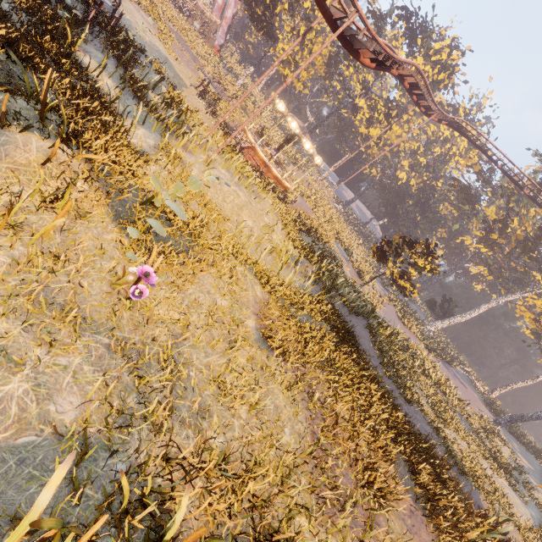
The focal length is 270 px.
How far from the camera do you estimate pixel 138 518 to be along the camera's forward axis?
104 inches

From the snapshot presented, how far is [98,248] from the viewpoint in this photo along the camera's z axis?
4.89 m

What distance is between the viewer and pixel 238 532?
10.7 ft

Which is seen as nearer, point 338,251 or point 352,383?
point 352,383

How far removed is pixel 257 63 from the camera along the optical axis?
40.0 meters

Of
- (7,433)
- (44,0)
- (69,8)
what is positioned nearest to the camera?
(7,433)

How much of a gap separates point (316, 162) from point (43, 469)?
26012 millimetres

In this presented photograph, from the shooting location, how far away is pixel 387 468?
6.23 metres

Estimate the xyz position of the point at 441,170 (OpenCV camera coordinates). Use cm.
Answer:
(4305, -2532, 6838)

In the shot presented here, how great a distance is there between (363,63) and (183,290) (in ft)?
51.5

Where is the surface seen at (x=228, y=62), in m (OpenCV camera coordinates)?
(-8.54, -41.67, 54.09)

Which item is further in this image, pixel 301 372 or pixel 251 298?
pixel 251 298

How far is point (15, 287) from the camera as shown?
3.47 meters

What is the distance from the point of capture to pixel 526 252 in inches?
1377

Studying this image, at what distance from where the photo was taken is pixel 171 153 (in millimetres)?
10891

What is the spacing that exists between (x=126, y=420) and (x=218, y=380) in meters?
1.74

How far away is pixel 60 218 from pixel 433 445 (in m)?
13.0

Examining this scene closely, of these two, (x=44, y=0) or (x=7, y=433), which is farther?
(x=44, y=0)

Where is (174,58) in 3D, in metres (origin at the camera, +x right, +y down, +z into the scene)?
(-8.27, -18.33, 23.33)

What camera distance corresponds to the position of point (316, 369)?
25.9 ft

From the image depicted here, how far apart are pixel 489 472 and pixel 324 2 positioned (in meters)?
23.6

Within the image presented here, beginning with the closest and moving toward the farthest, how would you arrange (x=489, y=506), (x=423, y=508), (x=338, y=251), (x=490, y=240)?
(x=423, y=508) → (x=489, y=506) → (x=338, y=251) → (x=490, y=240)

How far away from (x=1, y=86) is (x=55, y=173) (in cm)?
239
